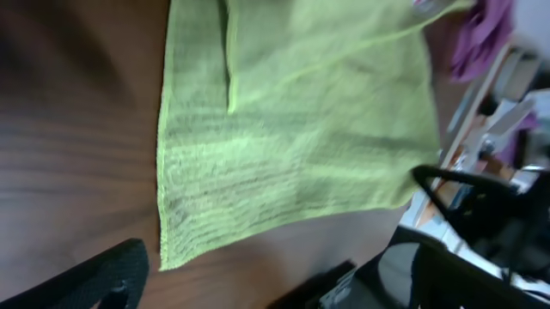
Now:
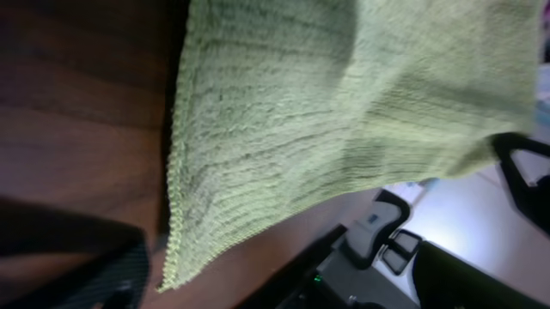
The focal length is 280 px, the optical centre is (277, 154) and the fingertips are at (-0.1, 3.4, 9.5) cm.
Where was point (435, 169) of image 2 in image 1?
[378, 200]
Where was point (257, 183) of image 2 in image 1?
[218, 209]
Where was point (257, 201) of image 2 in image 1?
[221, 221]
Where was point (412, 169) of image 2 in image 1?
[357, 200]
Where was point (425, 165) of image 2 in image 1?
[368, 197]
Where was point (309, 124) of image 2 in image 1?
[250, 172]
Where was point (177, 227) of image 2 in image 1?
[164, 228]
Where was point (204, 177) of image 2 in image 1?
[179, 204]
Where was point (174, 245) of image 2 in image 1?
[164, 238]
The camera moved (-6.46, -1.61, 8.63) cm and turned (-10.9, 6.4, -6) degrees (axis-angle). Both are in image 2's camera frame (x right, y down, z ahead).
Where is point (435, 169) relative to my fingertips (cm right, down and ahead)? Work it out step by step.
Match in image 1: (378, 200)
Lens distortion: small
With the camera's turn undone = (378, 200) rotated by (10.9, -6.4, 6) degrees = (340, 154)
Disparity in x = 340 − 435 = -95 px
Pixels from centre = 340 − 277 = 63 px
Depth = (focal length × move right − pixels from centre × move ahead) / disparity = (280 × (-6.46) − 63 × 8.63) / (-95) = (-1808.8 − 543.69) / (-95) = -2352.49 / (-95) = 24.8 cm
Right of the camera ≈ 14.2 cm
Down from the camera ≈ 1.3 cm
Offset = (right, down, depth) − fingertips = (14.2, 1.3, 24.8) − (-0.1, 3.4, 9.5) = (14.3, -2.1, 15.3) cm
If I closed now, would that point be between the fingertips? no
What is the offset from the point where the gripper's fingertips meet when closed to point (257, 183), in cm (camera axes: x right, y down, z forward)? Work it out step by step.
Match in image 1: (218, 209)
Lens distortion: small
With the camera's turn undone = (218, 209) rotated by (10.9, -6.4, 6) degrees = (183, 148)
Disparity in x = 183 − 257 = -74 px
Pixels from centre = 183 − 277 = -94 px
Depth = (focal length × move right − pixels from centre × move ahead) / disparity = (280 × (-6.46) − (-94) × 8.63) / (-74) = (-1808.8 − (-811.22)) / (-74) = -997.58 / (-74) = 13.5 cm
Right of the camera = (x − centre x) × depth / focal length = (257 − 277) × 13.5 / 280 = -1.0 cm
Down from the camera = (y − centre y) × depth / focal length = (183 − 154) × 13.5 / 280 = 1.4 cm
Offset = (right, down, depth) − fingertips = (-1.0, 1.4, 13.5) − (-0.1, 3.4, 9.5) = (-0.9, -2.0, 4.0) cm
If I closed now, would that point be between the fingertips? no
